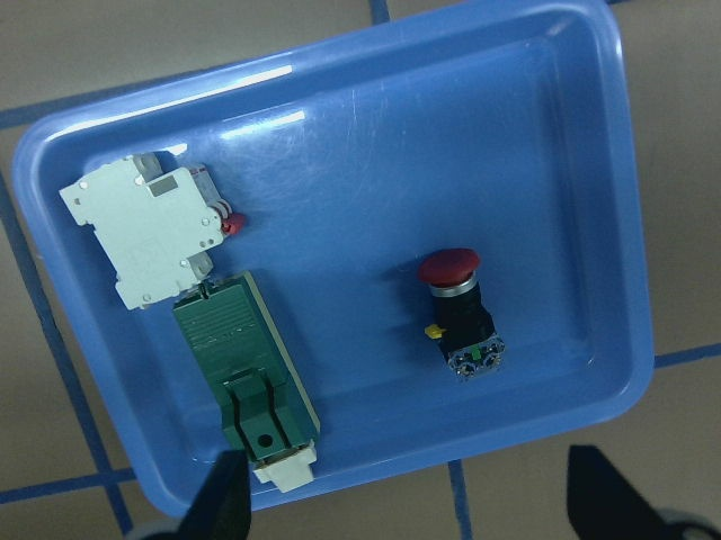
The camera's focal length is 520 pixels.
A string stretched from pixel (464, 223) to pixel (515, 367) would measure 4 inches.
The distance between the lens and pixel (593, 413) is 13 inches.
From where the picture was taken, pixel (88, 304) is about 12 inches away.
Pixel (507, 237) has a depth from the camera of 13 inches.
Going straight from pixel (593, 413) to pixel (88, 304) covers 12 inches.
